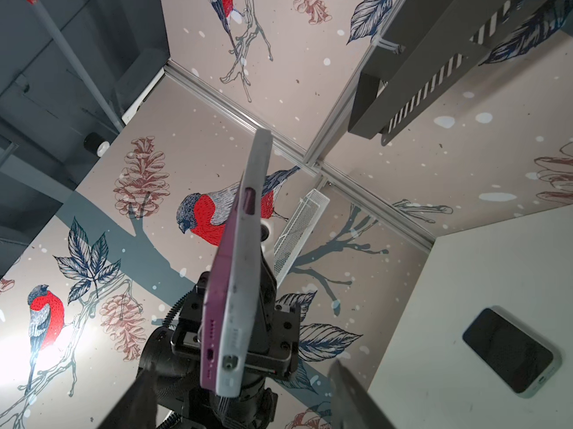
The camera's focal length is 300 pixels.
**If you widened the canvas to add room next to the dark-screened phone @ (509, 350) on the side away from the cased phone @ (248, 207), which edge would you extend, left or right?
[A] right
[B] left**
[A] right

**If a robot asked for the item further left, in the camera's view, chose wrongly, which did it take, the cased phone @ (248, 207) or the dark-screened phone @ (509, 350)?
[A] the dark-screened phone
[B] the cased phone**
[A] the dark-screened phone

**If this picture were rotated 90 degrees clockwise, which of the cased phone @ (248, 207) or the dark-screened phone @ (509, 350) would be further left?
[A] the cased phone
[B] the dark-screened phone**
[B] the dark-screened phone

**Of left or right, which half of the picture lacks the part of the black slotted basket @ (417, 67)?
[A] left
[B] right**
[A] left

